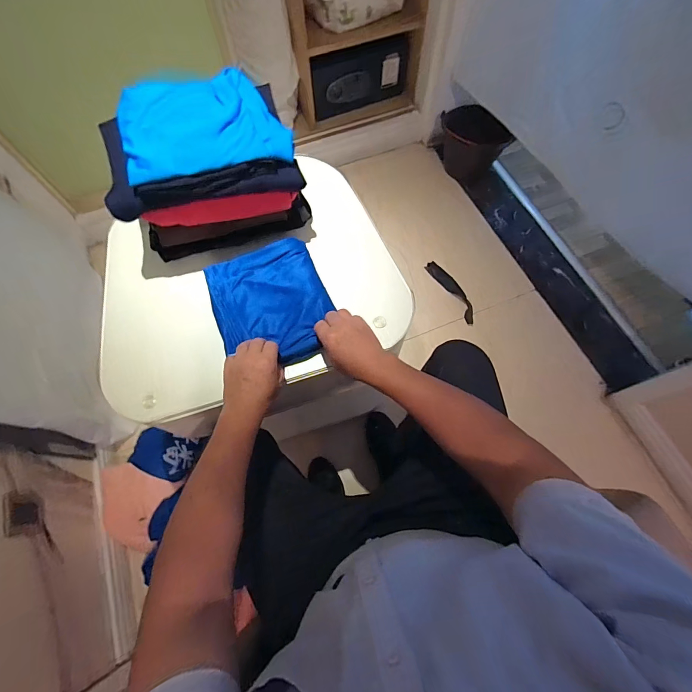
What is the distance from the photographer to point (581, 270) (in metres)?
1.355

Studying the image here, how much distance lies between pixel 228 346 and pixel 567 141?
50.46 inches

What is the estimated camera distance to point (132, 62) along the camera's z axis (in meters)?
1.320

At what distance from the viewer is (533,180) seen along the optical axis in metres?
1.509

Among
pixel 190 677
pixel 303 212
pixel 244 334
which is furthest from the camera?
pixel 303 212

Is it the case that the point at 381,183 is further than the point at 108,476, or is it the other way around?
the point at 381,183

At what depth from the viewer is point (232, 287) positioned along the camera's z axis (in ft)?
2.142

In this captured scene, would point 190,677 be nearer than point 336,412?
Yes

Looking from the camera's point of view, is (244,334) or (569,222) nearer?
(244,334)

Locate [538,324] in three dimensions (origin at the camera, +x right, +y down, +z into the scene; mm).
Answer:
(716, -81, 1303)

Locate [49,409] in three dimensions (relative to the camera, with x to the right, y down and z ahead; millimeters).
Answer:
(-782, 168, 923)

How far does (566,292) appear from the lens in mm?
1297

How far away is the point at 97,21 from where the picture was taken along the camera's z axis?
1.193 m

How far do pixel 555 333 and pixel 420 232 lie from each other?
2.164 feet

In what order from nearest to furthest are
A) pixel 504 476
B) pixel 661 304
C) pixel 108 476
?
pixel 504 476, pixel 108 476, pixel 661 304

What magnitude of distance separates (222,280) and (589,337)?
1248mm

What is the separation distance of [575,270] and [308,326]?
1234 mm

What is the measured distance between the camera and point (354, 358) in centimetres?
53.7

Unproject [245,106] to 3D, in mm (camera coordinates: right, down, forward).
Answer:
(-170, -404, 590)

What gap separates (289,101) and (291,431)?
1341 millimetres

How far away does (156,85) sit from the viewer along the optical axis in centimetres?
59.6

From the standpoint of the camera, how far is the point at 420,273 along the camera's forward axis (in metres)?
1.366

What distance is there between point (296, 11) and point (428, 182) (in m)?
0.798
